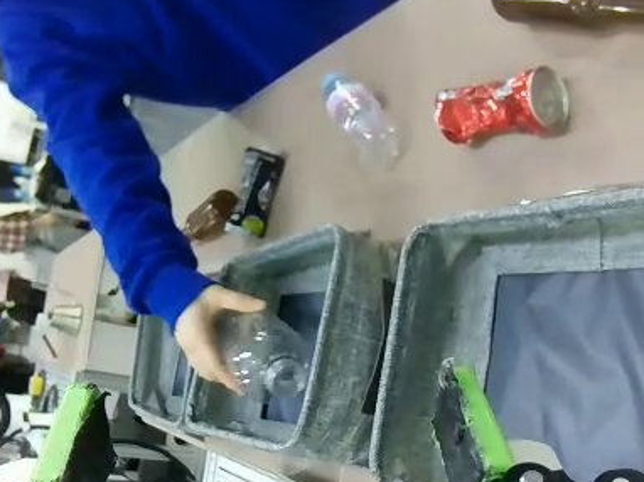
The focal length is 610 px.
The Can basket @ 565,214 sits 15.4 inches from the camera.
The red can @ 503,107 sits 19.6 inches from the camera.
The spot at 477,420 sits 5.1 inches from the camera.
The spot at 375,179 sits 27.7 inches from the camera.
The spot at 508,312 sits 19.4 inches from the camera.
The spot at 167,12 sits 33.1 inches from the camera.
